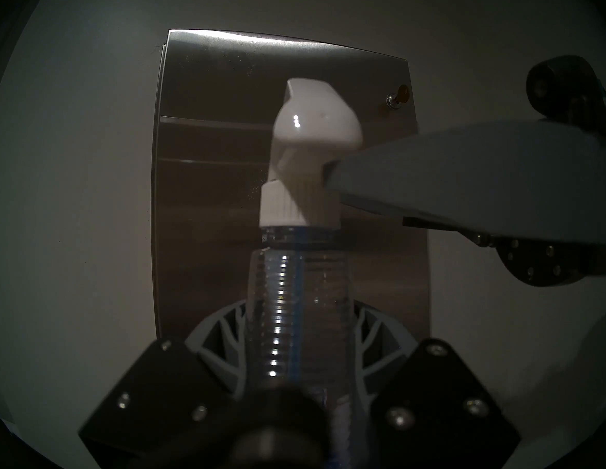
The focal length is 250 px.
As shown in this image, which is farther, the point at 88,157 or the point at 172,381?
the point at 88,157

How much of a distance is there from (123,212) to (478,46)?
2.289 feet

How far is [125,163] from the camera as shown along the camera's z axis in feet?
0.873

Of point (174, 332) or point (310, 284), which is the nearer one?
point (310, 284)

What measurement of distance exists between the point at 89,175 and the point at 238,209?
18.8cm

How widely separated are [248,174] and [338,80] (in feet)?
0.517

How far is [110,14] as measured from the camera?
25.9 centimetres

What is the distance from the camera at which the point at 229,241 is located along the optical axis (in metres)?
0.245

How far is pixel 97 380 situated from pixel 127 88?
0.356 metres

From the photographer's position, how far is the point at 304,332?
9.2 centimetres

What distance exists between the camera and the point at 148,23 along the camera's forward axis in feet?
0.901

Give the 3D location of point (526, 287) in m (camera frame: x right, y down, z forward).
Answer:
(0.437, 0.105, 0.427)

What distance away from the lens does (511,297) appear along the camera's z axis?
1.368 feet

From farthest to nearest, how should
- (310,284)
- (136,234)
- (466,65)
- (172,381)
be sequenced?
1. (466,65)
2. (136,234)
3. (310,284)
4. (172,381)

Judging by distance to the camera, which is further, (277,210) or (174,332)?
(174,332)

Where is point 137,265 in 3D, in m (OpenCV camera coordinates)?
(-0.186, 0.036, 0.266)

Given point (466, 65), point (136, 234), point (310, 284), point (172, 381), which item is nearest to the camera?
point (172, 381)

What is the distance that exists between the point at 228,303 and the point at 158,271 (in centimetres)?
7.4

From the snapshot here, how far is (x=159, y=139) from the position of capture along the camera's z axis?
0.230m

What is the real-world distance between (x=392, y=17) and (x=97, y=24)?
1.551ft

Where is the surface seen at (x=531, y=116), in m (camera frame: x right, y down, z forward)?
(0.485, -0.250, 0.434)

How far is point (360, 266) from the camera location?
11.01 inches

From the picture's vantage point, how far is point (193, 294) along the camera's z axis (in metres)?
0.235
